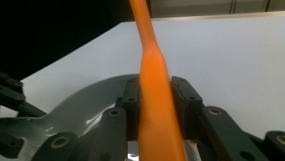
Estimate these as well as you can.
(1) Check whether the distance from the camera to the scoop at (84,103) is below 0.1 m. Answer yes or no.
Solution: no
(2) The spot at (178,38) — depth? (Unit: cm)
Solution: 32.4 cm from the camera.
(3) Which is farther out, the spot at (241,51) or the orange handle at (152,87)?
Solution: The spot at (241,51), I'd say.
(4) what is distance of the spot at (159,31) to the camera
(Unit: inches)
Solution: Somewhere near 15.2 in.
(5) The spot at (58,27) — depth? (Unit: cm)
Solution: Its depth is about 81.2 cm.
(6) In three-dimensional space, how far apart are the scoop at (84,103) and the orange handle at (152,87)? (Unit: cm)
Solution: Around 12.5 cm, point to point.
